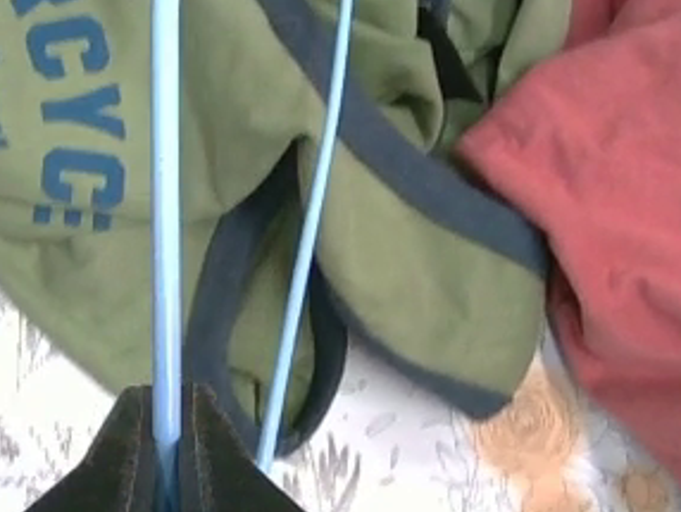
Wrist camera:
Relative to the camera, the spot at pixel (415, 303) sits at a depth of 30.6 cm.
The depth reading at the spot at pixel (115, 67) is 28.9 cm.
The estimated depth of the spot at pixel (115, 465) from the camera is 10.4 cm.
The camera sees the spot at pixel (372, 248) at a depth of 29.8 cm.
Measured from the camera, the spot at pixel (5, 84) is 28.9 cm away.
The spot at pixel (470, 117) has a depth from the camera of 37.0 cm.
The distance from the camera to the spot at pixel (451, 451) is 36.7 cm.
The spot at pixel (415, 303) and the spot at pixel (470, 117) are 9.6 cm apart.
